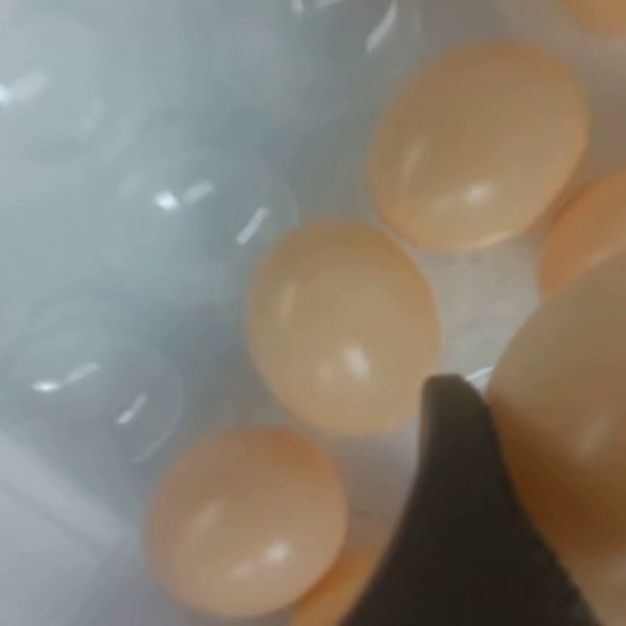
- the egg located at <340, 323> width: 0.05 m.
- the egg located at <340, 323> distance from viewpoint: 0.21 m.
